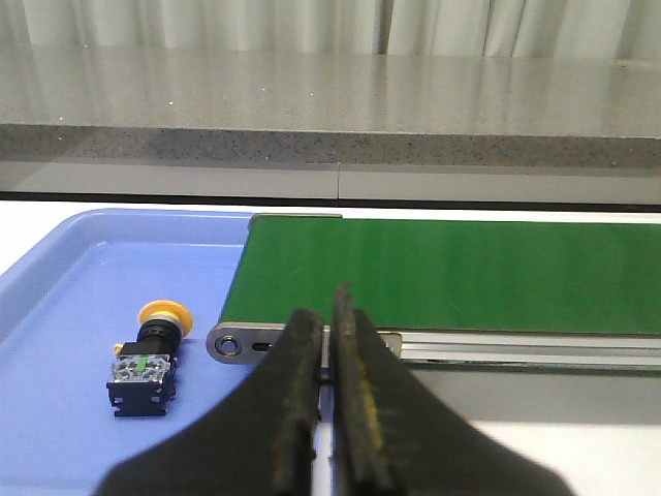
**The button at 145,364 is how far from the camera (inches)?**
12.9 in.

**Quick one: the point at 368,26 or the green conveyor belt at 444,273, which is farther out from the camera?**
The point at 368,26.

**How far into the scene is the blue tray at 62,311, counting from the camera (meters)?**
0.418 m.

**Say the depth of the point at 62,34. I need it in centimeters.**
110.4 cm.

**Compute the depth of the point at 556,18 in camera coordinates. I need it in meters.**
1.101 m.

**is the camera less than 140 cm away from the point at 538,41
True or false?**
True.

